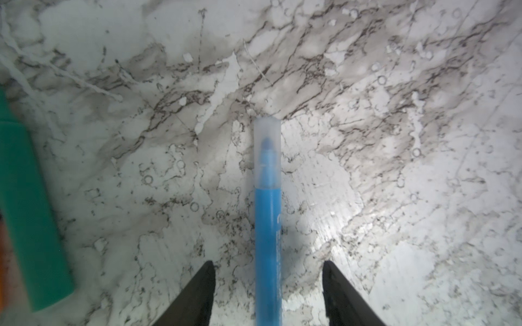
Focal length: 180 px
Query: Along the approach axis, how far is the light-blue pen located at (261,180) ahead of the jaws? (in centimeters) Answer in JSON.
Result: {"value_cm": 2.3}
